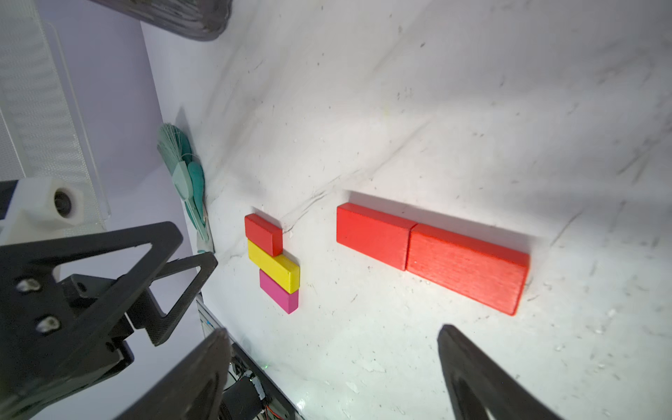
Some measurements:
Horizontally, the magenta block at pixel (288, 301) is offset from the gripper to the left.
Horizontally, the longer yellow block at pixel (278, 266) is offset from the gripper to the left.
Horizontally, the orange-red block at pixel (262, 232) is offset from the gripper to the left.
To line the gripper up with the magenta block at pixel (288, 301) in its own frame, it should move 5.2cm to the left and 12.5cm down.
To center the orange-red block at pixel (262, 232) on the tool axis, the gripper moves 8.3cm to the left and 6.2cm down.
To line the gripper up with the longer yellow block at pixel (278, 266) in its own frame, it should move 6.2cm to the left and 8.9cm down.
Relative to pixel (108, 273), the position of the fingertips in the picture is lower.
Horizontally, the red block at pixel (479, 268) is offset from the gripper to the right.
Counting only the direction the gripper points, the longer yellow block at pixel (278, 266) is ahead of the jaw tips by 14.8cm.
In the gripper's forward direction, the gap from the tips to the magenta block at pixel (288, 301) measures 13.4cm.
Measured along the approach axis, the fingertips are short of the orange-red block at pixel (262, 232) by 17.1cm.
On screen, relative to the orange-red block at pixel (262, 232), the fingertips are lower.
